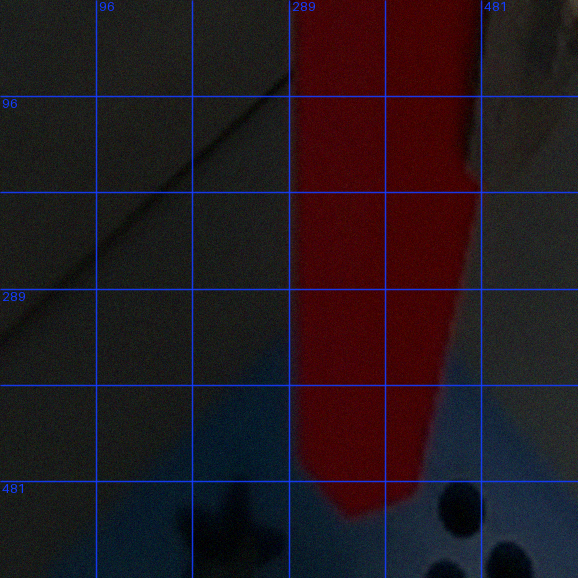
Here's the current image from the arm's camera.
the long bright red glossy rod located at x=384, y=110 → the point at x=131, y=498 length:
23.6 cm
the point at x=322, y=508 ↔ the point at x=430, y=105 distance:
21.5 cm
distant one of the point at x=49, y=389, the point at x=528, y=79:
the point at x=49, y=389
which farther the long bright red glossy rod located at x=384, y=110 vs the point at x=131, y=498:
the point at x=131, y=498
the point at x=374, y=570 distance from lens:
32.0 cm
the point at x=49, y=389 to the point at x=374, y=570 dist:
18.4 cm
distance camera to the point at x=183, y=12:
44.3 cm
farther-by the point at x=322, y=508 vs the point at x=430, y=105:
19.6 cm
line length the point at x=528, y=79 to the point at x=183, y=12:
34.7 cm
